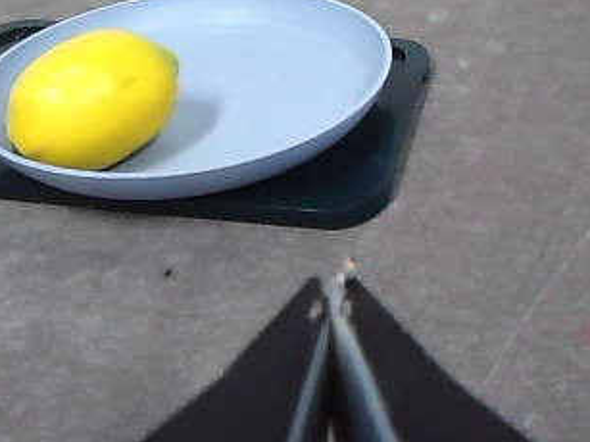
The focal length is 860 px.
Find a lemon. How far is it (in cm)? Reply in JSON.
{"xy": [97, 95], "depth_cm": 35.2}
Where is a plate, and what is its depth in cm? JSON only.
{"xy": [285, 68], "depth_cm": 45.0}
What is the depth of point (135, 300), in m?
0.32
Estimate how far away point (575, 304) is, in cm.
30.5
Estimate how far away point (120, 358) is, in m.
0.30
